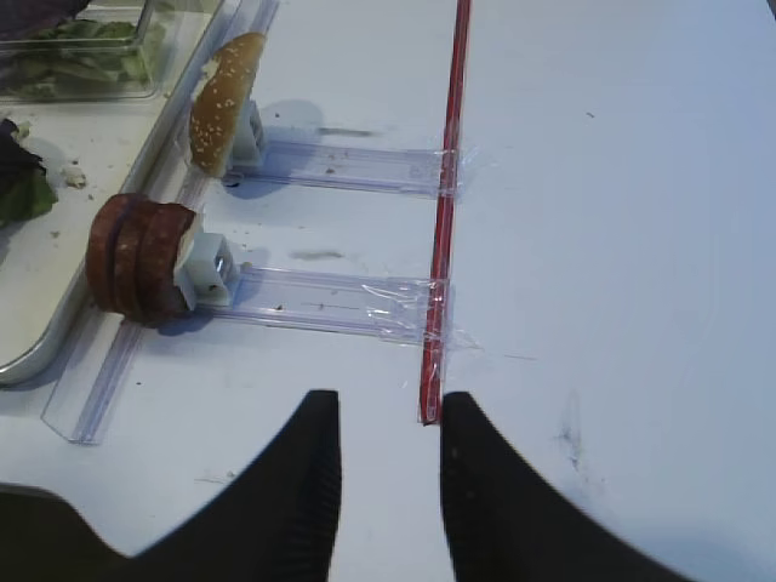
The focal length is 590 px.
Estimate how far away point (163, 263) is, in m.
0.290
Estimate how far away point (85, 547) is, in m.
0.265
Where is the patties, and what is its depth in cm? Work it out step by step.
Position in the image: (137, 257)
Edges: (133, 320), (145, 196)
Span in pixels = sqrt((145 - 133)^2 + (320 - 196)^2) = 125 px
True span: about 6.5 cm
Distance from the camera = focal length * true span / span in pixels = 590 * 6.5 / 125 = 30.7 cm
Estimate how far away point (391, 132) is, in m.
0.422
